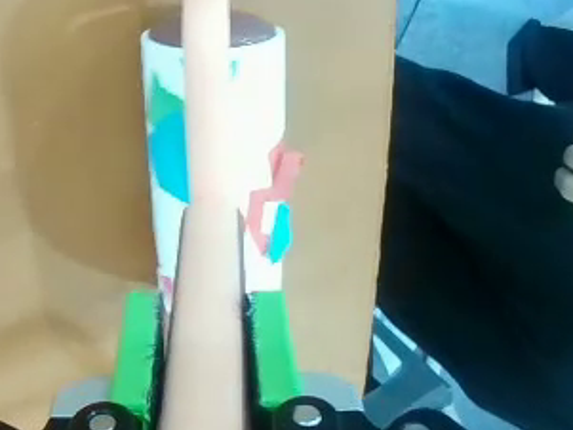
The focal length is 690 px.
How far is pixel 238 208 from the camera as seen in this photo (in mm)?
166

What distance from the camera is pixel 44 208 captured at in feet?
0.741

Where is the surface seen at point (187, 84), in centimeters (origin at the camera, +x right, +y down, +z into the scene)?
(-2.4, -3.2, 16.5)

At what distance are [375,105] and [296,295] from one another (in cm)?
9.5

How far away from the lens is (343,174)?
31.4 cm

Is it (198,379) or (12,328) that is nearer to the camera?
(198,379)

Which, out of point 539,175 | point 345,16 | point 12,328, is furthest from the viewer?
point 539,175

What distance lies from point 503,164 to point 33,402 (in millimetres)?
582

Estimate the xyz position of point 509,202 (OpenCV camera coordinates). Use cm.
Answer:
(23.2, -1.0, 69.6)

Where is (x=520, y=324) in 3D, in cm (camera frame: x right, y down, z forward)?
(23.6, 11.2, 66.4)

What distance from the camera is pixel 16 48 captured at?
0.198 meters

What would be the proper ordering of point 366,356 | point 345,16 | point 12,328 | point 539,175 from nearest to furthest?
point 12,328
point 345,16
point 366,356
point 539,175

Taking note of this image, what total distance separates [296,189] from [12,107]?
132 mm

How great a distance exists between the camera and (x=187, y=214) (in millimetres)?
161

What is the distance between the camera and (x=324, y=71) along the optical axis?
0.926 feet

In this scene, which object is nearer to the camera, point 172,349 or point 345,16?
point 172,349

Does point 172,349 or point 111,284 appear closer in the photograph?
point 172,349

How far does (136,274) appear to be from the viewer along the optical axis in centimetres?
26.2

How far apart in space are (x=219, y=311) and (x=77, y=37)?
0.118m

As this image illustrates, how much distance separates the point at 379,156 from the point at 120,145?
13.6 centimetres

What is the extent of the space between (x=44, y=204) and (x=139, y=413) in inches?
5.25

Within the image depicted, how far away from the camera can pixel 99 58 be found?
21.8 centimetres

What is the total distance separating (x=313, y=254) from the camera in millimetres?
321
